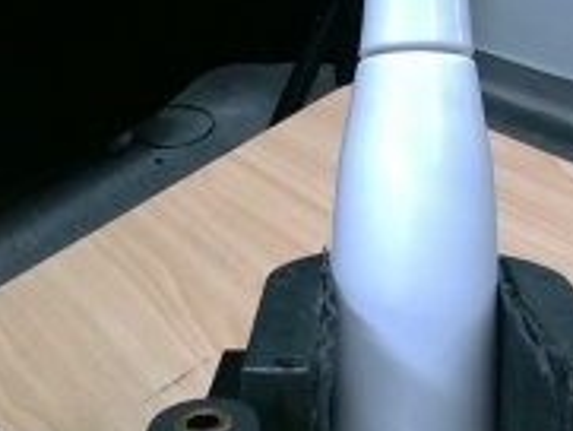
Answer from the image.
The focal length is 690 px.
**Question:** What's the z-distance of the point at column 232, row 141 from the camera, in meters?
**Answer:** 1.607 meters.

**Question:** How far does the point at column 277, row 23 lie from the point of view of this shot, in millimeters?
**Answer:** 1646 millimeters.

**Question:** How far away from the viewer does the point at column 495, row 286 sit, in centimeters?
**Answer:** 9.4 centimeters.

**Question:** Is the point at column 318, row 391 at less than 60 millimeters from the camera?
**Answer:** Nope.

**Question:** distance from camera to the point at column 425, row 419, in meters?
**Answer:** 0.088 meters.

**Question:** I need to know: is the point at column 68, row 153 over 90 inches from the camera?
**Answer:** Nope.

